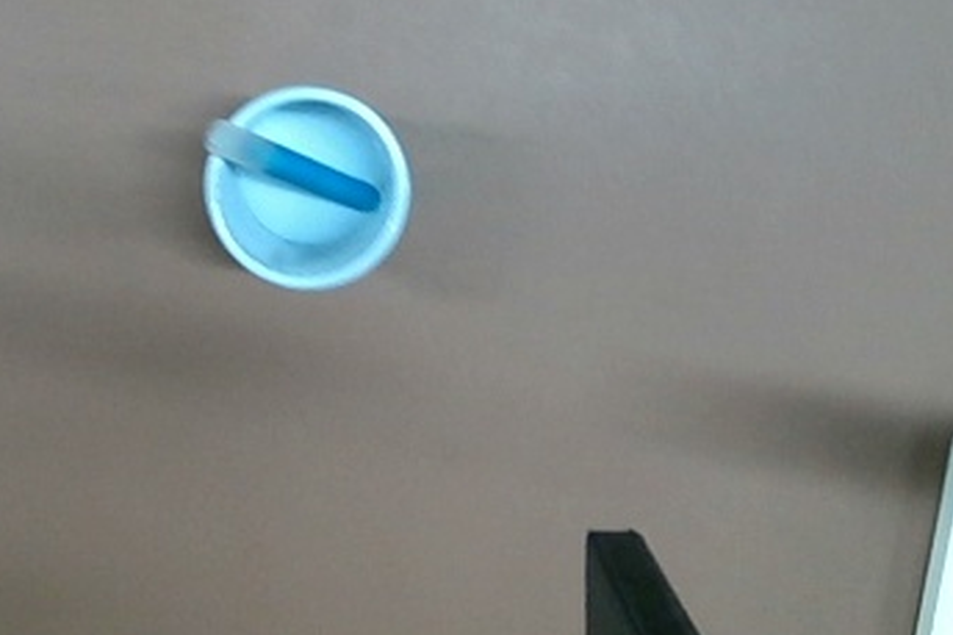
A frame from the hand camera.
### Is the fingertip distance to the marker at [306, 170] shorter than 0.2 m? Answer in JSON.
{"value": false}

